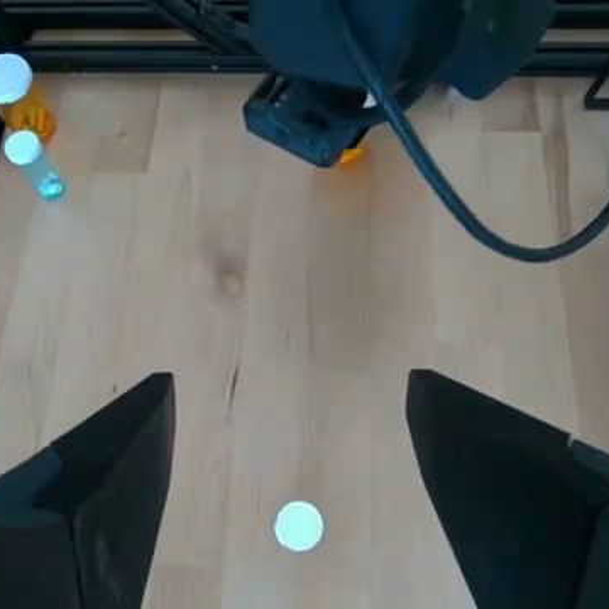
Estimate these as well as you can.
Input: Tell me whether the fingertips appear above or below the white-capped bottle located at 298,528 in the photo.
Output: The fingertips appear above the white-capped bottle located at 298,528 in the photo.
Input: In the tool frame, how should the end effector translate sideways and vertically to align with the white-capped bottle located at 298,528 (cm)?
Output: You'd move 1.7 centimetres right and 17.1 centimetres down.
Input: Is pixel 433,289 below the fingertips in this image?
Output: No.
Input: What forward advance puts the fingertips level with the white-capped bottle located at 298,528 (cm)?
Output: 14.5 centimetres ahead.
